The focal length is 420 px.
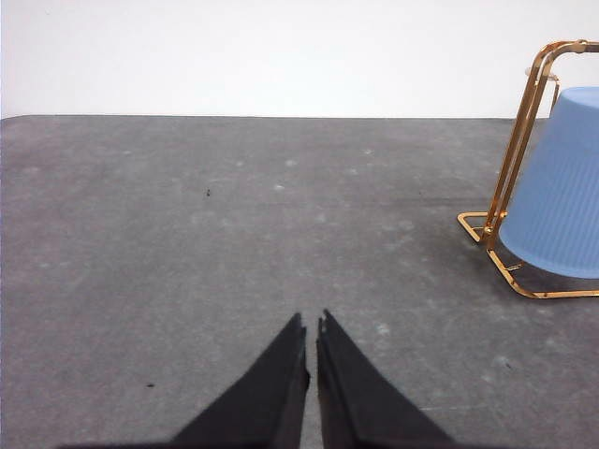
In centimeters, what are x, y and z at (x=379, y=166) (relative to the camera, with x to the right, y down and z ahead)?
(8.7, -7.3, 54.3)

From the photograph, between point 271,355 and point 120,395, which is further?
point 120,395

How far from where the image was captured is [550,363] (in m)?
0.274

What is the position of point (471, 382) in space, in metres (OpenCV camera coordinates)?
(0.097, 0.096, 0.259)

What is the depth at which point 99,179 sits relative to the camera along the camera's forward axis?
1.578 feet

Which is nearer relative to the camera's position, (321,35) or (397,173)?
(397,173)

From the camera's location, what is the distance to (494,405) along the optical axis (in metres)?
0.245

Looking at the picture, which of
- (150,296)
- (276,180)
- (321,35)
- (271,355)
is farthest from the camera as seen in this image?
(321,35)

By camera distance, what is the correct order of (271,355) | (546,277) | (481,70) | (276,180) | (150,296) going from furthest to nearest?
(481,70)
(276,180)
(546,277)
(150,296)
(271,355)

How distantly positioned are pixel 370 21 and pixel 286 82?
0.507 ft

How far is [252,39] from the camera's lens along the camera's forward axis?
0.646 meters

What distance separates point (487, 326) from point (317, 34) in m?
0.514

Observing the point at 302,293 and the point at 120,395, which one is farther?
the point at 302,293

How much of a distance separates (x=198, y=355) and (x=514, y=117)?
686 millimetres

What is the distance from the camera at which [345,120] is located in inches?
27.96

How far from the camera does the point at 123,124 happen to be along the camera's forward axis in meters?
0.647

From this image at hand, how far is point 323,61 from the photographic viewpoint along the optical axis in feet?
2.192

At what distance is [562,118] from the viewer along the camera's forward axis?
0.269 meters

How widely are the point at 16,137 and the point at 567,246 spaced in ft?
2.192

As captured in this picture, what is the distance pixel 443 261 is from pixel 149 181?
12.90 inches

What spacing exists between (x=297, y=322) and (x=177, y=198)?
1.187ft

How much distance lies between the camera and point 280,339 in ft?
0.349

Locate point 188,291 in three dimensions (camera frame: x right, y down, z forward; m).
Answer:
(-0.093, 0.051, 0.321)
